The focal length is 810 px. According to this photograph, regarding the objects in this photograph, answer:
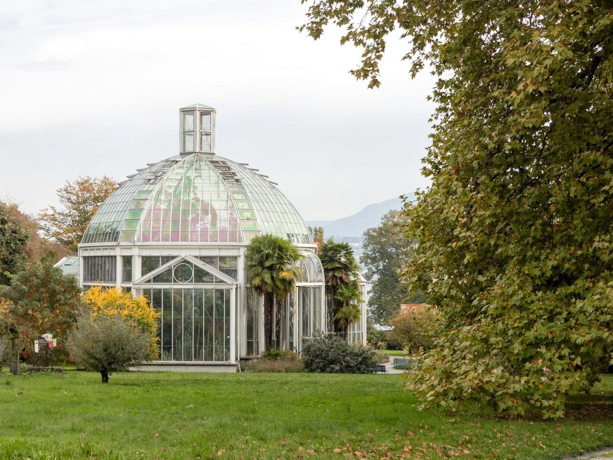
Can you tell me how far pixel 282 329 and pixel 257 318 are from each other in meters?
1.38

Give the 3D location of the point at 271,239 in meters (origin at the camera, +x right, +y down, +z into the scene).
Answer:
(-1.36, 0.38, 31.18)

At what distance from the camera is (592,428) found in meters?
12.4

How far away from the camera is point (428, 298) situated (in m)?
14.8

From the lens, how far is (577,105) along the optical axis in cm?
1094

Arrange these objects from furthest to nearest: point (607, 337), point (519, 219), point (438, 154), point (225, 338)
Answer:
point (225, 338)
point (438, 154)
point (519, 219)
point (607, 337)

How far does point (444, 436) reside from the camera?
36.0ft

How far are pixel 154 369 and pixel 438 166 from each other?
18430mm

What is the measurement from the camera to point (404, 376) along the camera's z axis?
12.6 m

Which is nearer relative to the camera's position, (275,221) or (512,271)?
(512,271)

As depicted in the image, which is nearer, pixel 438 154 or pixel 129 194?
pixel 438 154

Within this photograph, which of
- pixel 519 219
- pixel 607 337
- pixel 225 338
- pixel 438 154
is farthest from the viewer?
pixel 225 338

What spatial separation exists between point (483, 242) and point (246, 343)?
2058cm

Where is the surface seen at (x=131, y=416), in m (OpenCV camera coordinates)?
(-2.69, 2.86, 12.29)

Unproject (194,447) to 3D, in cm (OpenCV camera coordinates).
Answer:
(-129, 252, 933)

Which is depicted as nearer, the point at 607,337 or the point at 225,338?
the point at 607,337

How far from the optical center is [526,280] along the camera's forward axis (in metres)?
11.2

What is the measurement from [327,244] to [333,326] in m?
3.49

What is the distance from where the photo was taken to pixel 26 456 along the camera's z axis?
8.43m

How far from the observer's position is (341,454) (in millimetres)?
9216

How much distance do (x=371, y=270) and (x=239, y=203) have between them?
99.1 feet

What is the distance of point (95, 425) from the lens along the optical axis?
11075 mm

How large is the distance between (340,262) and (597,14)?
23.5m
